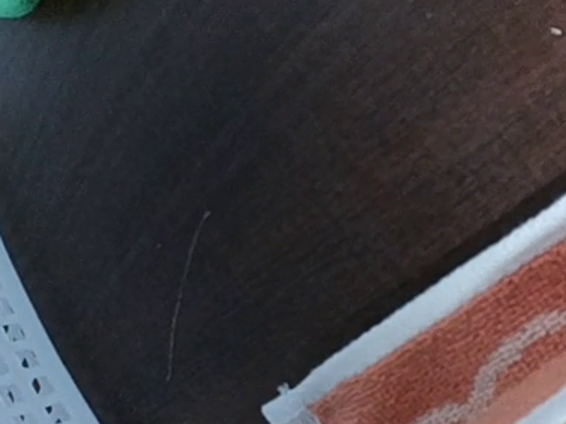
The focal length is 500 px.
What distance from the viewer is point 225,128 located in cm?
12.0

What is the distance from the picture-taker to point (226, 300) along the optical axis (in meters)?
0.125

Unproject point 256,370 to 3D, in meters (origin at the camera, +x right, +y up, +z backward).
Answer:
(-0.007, -0.040, -0.122)

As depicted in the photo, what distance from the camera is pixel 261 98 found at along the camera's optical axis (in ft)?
0.373

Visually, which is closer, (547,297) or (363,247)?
(547,297)

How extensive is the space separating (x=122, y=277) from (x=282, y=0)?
0.092m

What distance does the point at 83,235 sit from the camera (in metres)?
0.158

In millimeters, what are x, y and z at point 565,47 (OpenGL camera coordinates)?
(49, 31, -77)

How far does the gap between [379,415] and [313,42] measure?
0.268 ft

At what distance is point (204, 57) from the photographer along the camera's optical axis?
4.81 inches

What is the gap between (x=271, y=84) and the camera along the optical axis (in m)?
0.112

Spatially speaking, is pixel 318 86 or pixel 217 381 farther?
pixel 217 381

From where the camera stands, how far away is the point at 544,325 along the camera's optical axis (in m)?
0.081

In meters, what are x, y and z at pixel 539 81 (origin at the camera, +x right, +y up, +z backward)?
(0.045, 0.024, -0.080)

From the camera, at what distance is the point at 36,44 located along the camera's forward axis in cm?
16.7

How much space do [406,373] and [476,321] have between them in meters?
0.019

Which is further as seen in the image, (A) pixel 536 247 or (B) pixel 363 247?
(B) pixel 363 247

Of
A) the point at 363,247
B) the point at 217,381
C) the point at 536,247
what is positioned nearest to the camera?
the point at 536,247

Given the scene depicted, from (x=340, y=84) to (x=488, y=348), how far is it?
0.199 feet

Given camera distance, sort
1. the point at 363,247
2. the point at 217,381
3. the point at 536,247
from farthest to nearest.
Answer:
the point at 217,381 > the point at 363,247 > the point at 536,247

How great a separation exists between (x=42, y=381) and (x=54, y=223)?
0.054 metres

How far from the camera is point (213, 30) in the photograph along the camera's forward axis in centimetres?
12.0
